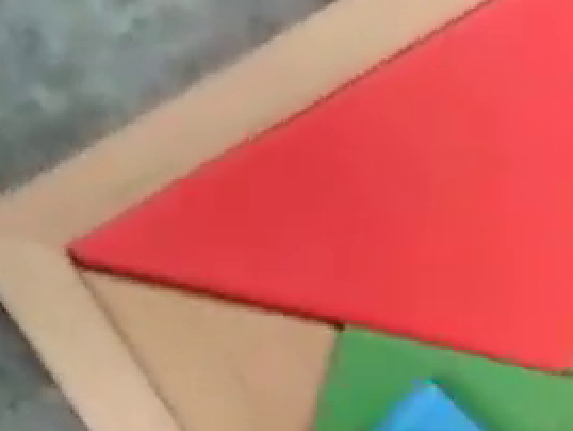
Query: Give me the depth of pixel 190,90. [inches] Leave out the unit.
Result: 5.2
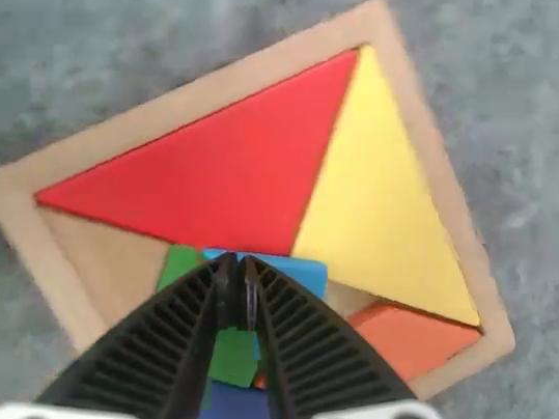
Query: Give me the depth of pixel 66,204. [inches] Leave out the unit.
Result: 4.8
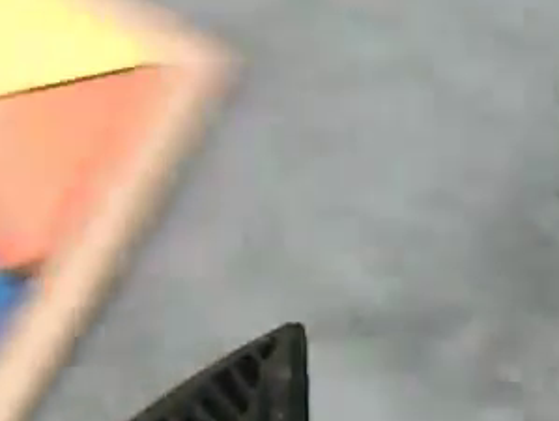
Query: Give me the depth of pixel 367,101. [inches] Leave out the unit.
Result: 7.8
